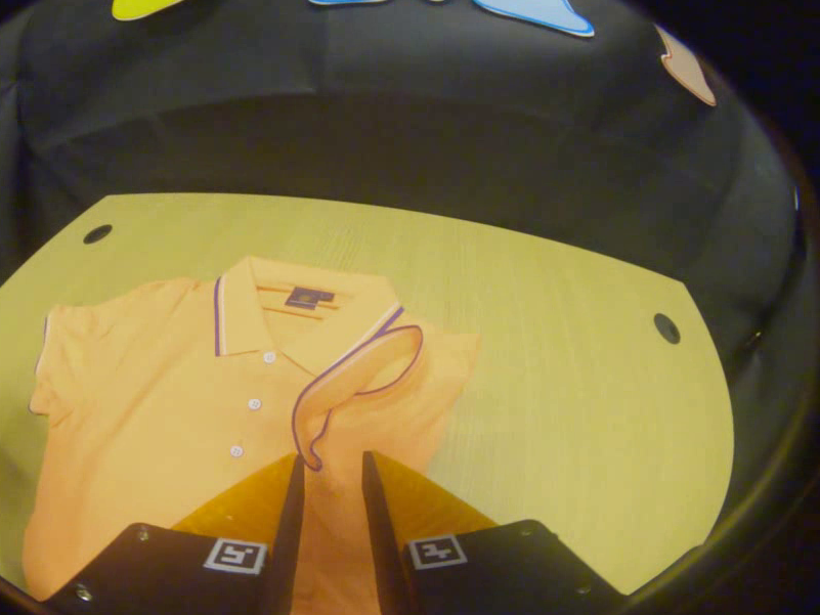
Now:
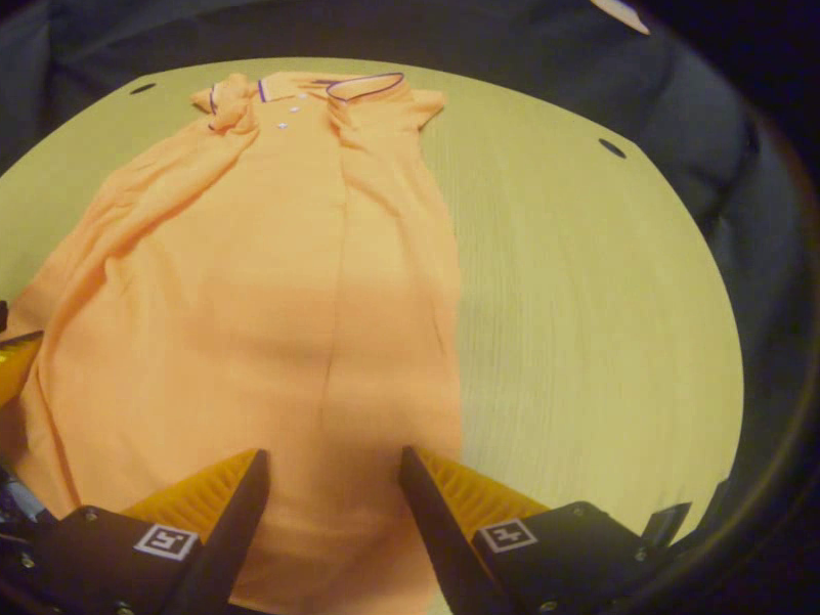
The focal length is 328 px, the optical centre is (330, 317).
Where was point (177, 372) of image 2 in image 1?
out of view
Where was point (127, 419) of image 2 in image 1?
out of view
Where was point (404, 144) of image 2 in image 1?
hidden
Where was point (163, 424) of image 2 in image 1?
out of view
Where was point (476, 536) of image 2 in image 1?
on the gripper
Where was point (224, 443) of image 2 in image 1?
out of view
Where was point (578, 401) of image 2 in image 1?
out of view
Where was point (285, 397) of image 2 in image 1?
out of view
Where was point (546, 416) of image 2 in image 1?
out of view
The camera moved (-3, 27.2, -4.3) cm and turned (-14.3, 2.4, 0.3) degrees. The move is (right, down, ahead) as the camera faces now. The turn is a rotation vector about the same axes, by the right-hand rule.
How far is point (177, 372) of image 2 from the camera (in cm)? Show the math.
Match in image 1: out of view, so can't triangulate
Depth ≈ 16.1 cm
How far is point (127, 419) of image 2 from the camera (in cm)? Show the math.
Match in image 1: out of view, so can't triangulate
Depth ≈ 14.7 cm
